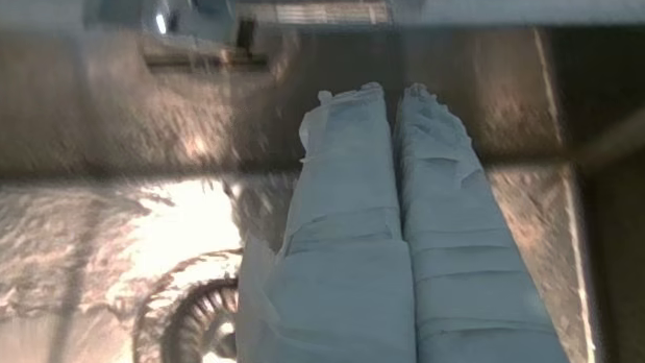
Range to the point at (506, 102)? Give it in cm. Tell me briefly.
From the viewpoint of this photo, the point at (506, 102) is 35.2 centimeters away.
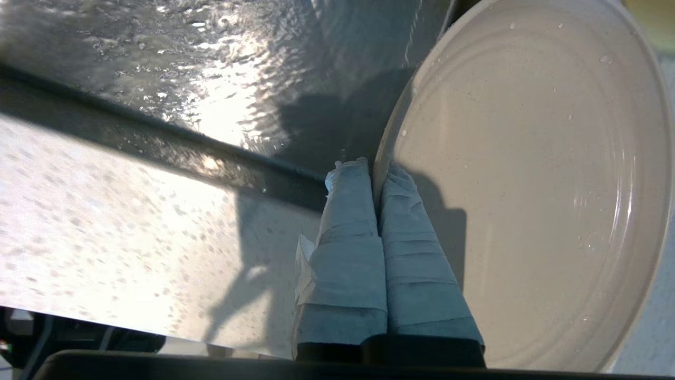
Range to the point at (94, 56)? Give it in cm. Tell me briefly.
From the viewpoint of this photo, the point at (94, 56) is 19.7 centimeters away.
